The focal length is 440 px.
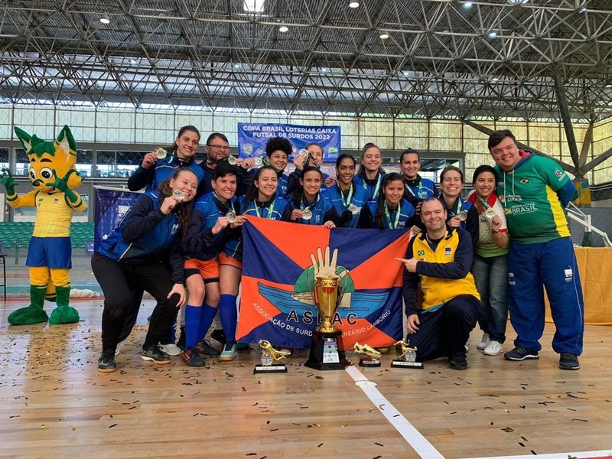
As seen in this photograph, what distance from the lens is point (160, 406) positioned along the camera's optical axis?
2.35 metres

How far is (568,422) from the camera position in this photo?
2.14 metres

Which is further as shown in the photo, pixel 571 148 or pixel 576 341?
pixel 571 148

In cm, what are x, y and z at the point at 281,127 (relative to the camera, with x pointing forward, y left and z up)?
(667, 36, 153)

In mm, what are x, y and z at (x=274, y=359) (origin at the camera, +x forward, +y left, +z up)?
(3141, 224, -922)

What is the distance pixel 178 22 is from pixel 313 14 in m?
4.46

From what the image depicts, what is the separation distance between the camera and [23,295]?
7363mm

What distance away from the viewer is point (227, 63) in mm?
17875

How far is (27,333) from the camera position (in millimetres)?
4406

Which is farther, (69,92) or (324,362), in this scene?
(69,92)

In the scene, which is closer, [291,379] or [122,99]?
[291,379]

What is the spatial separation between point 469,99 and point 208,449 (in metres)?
20.9

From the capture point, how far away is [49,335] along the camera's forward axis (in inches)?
169

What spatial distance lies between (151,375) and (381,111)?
69.2ft

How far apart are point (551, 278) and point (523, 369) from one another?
2.28ft

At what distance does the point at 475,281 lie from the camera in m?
3.63

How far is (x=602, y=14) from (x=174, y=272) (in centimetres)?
1734

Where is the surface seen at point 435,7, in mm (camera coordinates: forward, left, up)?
(13625, -3977, 6816)

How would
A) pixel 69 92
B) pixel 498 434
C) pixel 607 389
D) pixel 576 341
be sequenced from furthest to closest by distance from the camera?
1. pixel 69 92
2. pixel 576 341
3. pixel 607 389
4. pixel 498 434

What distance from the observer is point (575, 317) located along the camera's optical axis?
324 cm

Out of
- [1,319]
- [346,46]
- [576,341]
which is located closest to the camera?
[576,341]

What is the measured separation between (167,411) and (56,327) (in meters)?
3.11

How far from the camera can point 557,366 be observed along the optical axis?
3223 millimetres
